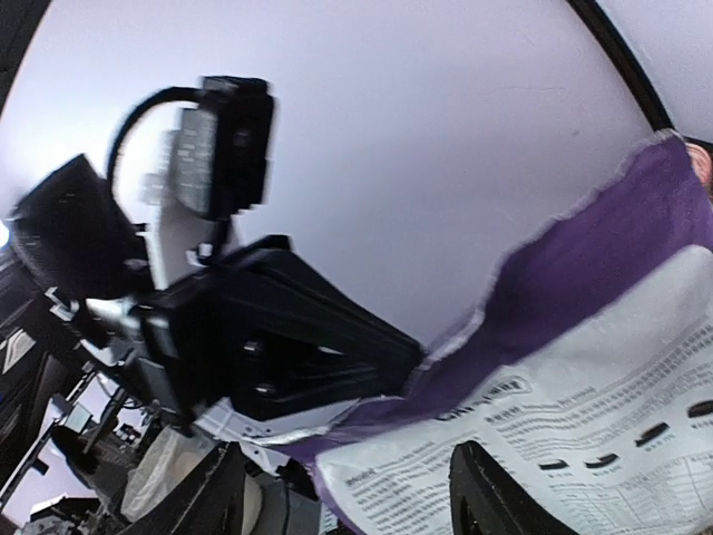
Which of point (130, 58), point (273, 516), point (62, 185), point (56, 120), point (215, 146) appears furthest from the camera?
point (273, 516)

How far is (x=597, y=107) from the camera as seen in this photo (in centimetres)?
47.8

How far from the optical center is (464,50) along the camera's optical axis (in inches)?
18.12

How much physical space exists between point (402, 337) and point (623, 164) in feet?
2.012

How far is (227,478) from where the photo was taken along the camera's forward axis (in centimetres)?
8.1

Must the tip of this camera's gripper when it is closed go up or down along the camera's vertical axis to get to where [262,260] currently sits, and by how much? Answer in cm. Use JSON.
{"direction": "up", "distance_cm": 5.5}

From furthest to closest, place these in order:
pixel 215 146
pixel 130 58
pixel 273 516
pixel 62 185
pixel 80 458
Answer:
pixel 80 458, pixel 273 516, pixel 130 58, pixel 62 185, pixel 215 146

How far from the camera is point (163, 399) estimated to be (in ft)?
0.459

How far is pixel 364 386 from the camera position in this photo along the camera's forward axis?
0.140m

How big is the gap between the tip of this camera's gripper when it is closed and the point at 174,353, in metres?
0.078

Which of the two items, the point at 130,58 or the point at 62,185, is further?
the point at 130,58

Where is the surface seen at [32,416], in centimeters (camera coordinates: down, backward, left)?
(180.6, -332.8, 383.0)

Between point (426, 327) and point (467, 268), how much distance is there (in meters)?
0.125

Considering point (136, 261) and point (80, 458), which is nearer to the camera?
point (136, 261)

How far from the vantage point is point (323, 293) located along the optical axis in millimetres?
151

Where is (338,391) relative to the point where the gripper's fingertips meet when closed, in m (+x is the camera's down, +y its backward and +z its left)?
(-0.004, -0.051, 0.004)

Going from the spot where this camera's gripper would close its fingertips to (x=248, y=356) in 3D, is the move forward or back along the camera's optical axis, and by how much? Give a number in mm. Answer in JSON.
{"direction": "forward", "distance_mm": 54}

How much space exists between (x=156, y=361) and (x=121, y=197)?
546 millimetres

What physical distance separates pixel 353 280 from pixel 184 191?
0.480 meters

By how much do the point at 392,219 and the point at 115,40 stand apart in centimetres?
52.6

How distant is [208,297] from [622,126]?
65.9 centimetres

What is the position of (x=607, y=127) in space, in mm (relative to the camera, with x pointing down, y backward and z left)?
(-227, -488, -421)

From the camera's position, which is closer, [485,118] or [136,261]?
[136,261]

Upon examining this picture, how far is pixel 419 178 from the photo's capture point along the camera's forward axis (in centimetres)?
53.8

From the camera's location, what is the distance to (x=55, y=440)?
2.224 meters

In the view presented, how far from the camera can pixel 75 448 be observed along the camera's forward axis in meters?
2.264

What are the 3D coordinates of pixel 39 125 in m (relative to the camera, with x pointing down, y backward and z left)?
(-0.255, -0.497, 0.549)
